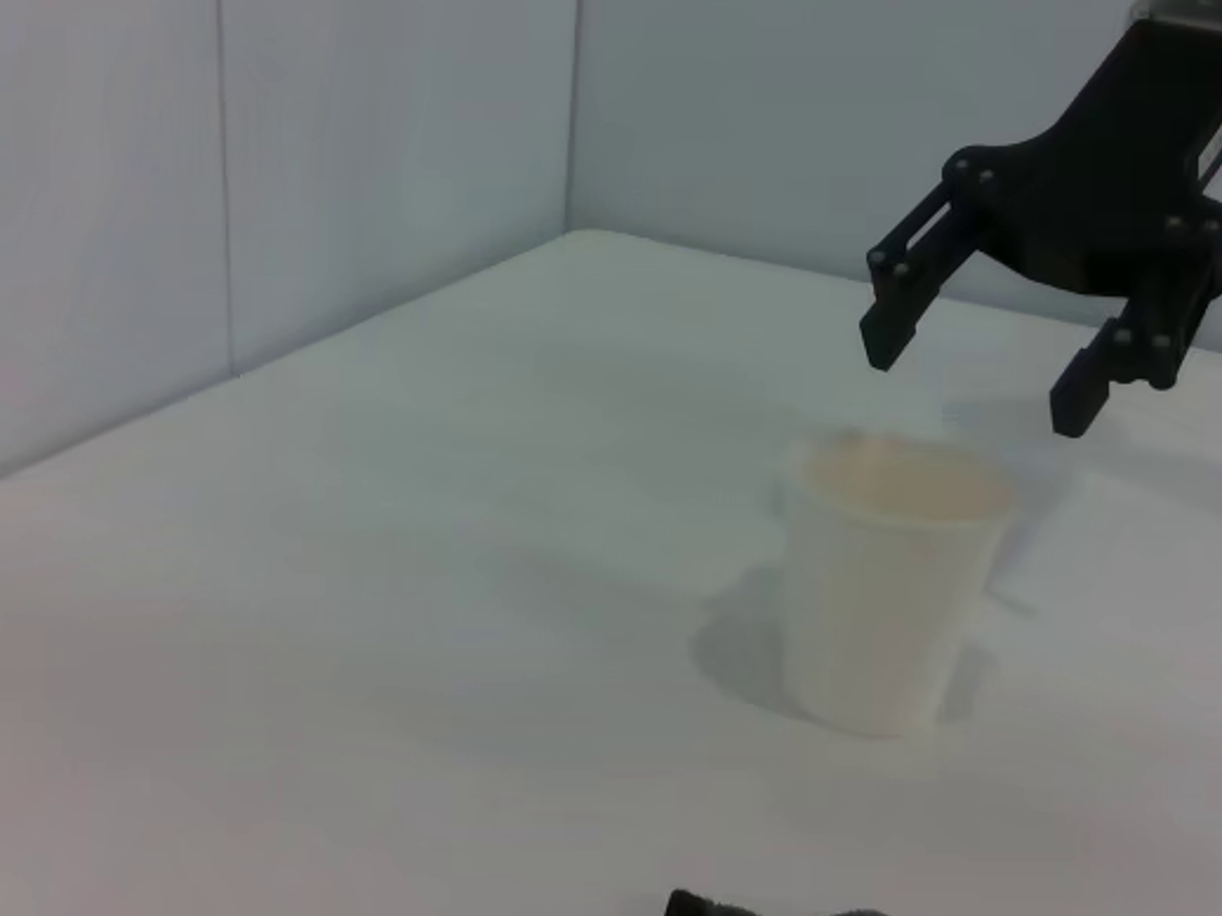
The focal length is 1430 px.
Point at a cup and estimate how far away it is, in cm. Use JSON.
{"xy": [886, 585], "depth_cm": 43.6}
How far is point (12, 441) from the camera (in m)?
0.597
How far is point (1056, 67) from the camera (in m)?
0.871
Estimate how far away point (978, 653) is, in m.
0.513
